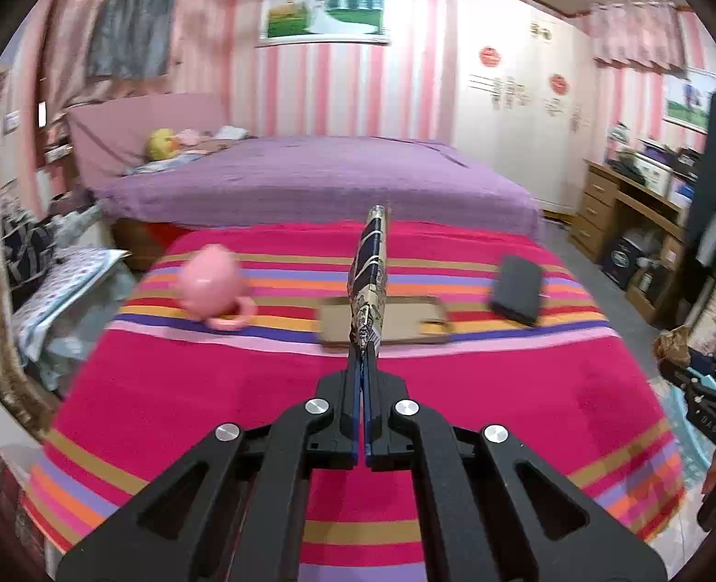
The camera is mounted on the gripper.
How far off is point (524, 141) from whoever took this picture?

1.97 m

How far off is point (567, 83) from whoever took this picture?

1.56 m

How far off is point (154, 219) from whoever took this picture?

1.00 m

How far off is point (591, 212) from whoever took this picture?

1.62 m

